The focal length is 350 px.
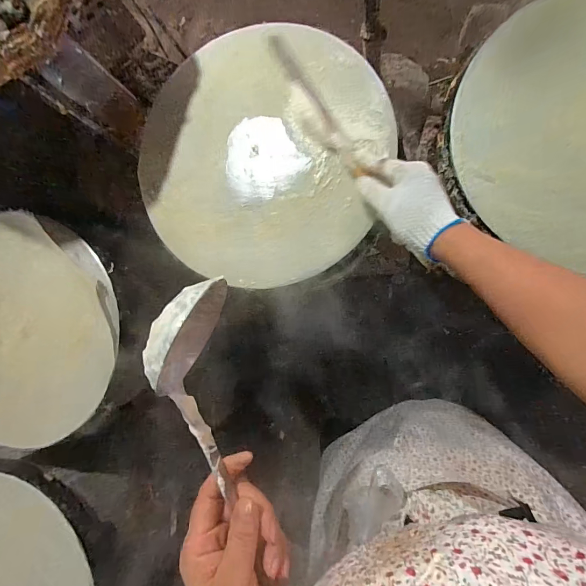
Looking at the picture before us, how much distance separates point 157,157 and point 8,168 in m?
0.419

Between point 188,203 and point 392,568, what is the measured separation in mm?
490

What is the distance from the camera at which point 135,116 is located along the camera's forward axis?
67.9cm

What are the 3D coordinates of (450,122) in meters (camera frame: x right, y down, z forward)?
(0.213, -0.231, 0.478)

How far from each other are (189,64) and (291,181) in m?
0.252

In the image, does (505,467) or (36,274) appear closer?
(505,467)

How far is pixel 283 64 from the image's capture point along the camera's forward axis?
0.514 meters

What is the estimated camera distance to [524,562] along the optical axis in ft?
0.651

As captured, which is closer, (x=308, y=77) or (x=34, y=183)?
(x=308, y=77)

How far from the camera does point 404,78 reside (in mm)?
1157

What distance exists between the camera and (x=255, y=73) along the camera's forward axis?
520 mm

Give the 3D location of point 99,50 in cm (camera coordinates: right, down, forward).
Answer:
(-37.4, -46.9, 68.5)

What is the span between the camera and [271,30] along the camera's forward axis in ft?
1.704

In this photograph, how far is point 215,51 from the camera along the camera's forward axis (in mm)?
534

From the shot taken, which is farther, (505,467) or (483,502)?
(505,467)

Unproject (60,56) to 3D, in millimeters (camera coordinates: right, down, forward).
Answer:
(-358, -365, 545)

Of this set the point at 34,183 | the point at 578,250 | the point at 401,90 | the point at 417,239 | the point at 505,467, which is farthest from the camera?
the point at 401,90

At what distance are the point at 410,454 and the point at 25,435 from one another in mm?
627

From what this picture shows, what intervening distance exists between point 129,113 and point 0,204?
34.6 cm

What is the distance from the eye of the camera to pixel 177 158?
539mm

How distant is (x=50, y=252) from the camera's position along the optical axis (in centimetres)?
56.6

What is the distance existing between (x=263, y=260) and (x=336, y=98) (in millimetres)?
251

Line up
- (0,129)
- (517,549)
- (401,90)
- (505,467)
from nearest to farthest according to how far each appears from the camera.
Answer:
(517,549) < (505,467) < (0,129) < (401,90)
